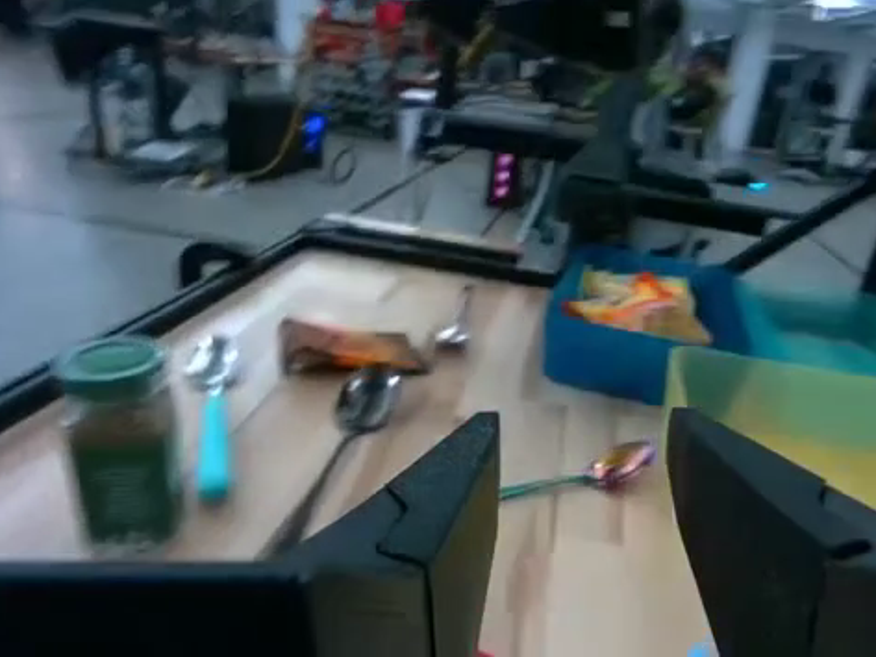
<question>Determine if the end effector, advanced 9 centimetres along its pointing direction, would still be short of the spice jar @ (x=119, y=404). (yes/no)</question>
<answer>yes</answer>
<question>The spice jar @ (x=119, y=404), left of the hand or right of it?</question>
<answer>left</answer>
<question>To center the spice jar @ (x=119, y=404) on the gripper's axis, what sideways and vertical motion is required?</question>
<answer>left by 20.2 centimetres, down by 7.2 centimetres</answer>
